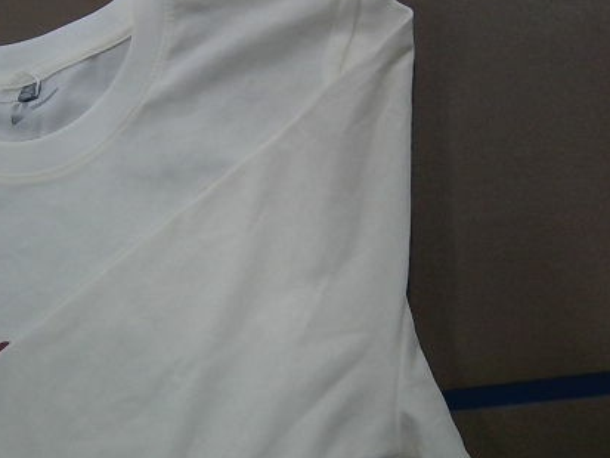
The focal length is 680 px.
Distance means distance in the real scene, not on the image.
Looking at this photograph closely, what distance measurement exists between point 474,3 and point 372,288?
144mm

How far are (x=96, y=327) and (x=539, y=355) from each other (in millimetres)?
231

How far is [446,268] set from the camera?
0.33m

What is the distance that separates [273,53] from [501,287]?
16.2cm

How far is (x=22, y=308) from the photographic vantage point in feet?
1.30

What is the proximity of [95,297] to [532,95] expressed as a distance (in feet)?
0.83

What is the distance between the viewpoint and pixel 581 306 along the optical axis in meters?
0.31

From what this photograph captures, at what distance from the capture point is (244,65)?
1.180 ft

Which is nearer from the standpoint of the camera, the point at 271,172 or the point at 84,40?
the point at 271,172

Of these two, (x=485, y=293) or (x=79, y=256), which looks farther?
(x=79, y=256)

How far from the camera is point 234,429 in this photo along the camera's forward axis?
1.160 ft

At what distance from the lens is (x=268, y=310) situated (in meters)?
0.35

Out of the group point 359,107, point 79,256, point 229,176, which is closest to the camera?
point 359,107

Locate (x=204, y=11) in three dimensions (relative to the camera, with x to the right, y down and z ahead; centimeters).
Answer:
(-5.5, -11.9, 36.7)

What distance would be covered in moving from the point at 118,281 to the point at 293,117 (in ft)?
0.44

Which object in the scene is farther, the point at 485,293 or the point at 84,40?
the point at 84,40

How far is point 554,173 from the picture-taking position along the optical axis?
0.32m

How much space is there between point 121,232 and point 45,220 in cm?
5.4

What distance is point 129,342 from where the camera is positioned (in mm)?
375

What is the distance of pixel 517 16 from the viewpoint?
1.054 ft

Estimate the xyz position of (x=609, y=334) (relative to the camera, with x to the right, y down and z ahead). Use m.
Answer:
(0.130, 0.045, 0.308)

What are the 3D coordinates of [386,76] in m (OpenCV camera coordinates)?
(0.039, -0.074, 0.333)

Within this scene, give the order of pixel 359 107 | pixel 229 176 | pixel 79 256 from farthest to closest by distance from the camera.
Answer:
pixel 79 256 → pixel 229 176 → pixel 359 107
